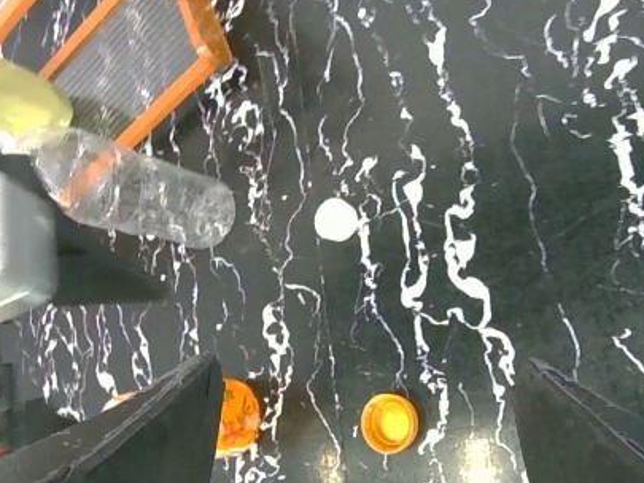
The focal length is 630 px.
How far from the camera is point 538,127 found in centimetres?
41.3

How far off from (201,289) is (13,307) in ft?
1.213

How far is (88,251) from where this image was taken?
1.052 feet

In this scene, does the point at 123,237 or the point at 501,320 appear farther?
the point at 123,237

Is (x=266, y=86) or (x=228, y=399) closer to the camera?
(x=228, y=399)

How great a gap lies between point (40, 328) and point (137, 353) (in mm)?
168

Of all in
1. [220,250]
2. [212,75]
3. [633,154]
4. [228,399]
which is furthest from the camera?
[212,75]

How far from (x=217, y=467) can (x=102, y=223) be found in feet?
0.719

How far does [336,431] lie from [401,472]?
0.061 meters

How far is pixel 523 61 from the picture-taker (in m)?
0.430

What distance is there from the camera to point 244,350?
526 millimetres

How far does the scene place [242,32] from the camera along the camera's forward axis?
1.981 ft

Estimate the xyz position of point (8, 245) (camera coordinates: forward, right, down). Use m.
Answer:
(0.192, -0.093, 0.002)

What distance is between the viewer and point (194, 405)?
0.130m

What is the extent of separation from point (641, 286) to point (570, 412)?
11.45 inches

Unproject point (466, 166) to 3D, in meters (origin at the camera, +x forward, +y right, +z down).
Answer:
(0.439, 0.102, -0.053)

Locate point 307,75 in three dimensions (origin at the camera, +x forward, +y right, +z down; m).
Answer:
(0.544, -0.011, -0.140)

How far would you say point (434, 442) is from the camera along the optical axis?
0.410 meters

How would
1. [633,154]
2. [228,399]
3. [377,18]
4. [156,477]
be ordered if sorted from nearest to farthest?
[156,477]
[633,154]
[228,399]
[377,18]

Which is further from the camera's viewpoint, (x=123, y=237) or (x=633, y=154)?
(x=123, y=237)

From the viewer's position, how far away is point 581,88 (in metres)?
0.402

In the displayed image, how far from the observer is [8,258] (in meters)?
0.190

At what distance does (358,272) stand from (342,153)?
0.327 ft
